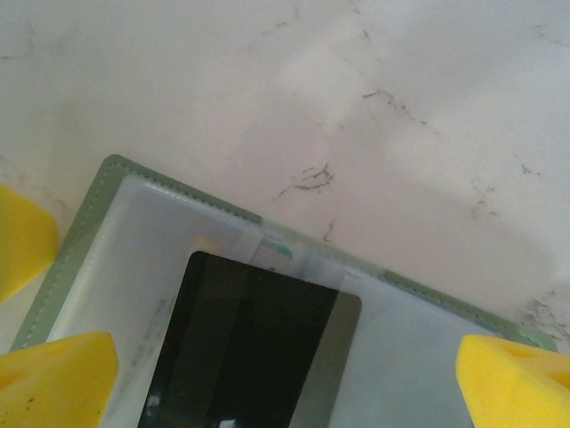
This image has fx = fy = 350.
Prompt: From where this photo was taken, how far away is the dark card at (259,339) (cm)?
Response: 11.1 cm

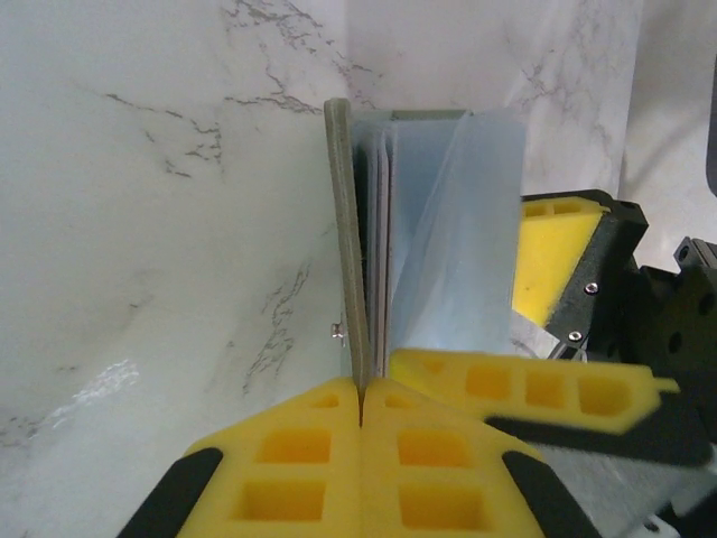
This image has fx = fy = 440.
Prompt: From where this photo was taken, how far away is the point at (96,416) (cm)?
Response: 9.8 cm

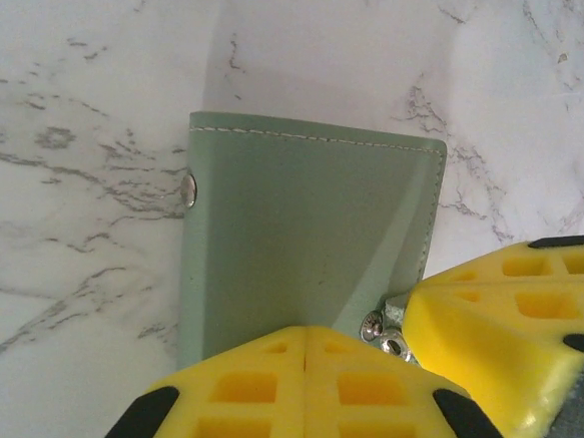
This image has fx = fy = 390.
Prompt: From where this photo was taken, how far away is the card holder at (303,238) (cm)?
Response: 8.9 cm

